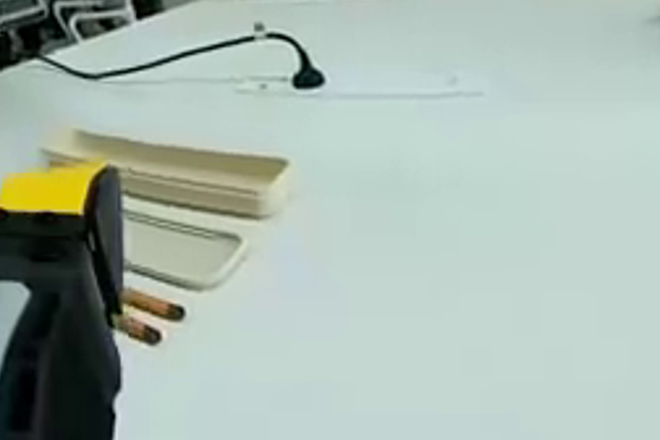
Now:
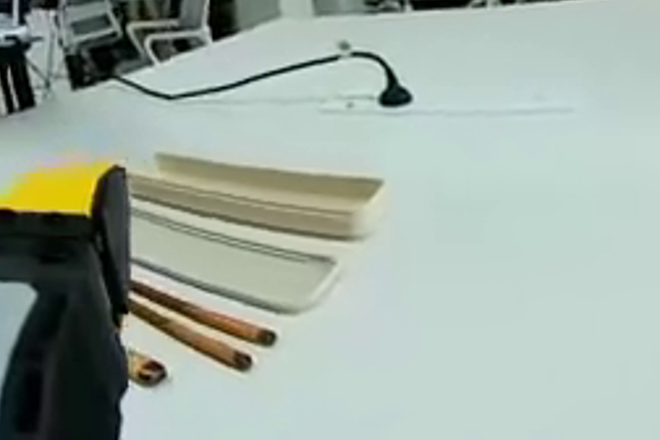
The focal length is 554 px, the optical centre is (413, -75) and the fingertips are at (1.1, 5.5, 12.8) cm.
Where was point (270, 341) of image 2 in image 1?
[178, 316]
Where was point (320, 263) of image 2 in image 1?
[228, 240]
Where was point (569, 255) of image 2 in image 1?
[477, 238]
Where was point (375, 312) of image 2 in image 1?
[288, 292]
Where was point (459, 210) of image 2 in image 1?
[368, 191]
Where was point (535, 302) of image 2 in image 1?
[441, 283]
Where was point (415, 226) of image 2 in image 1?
[323, 206]
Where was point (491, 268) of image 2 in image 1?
[397, 248]
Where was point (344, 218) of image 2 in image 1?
[251, 197]
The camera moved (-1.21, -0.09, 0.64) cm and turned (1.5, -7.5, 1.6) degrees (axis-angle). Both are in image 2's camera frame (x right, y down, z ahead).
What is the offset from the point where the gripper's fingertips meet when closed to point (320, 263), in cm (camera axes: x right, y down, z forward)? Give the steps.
In image 1: (228, 240)
Lens distortion: too large to triangulate
Estimated depth ≈ 29.8 cm
Right of the camera ≈ -5.8 cm
Down from the camera ≈ 21.3 cm
From the fingertips = (right, down, depth) − fingertips = (-5.8, 21.3, 29.8) − (1.1, 5.5, 12.8) = (-6.9, 15.8, 17.0) cm
Would closing now pinch that exact spot? no
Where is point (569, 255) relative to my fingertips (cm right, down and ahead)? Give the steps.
In image 1: (477, 238)
Lens distortion: too large to triangulate
Estimated depth ≈ 27.6 cm
Right of the camera ≈ 9.3 cm
Down from the camera ≈ 19.5 cm
From the fingertips = (right, down, depth) − fingertips = (9.3, 19.5, 27.6) − (1.1, 5.5, 12.8) = (8.2, 14.0, 14.8) cm
Would closing now pinch that exact spot? no
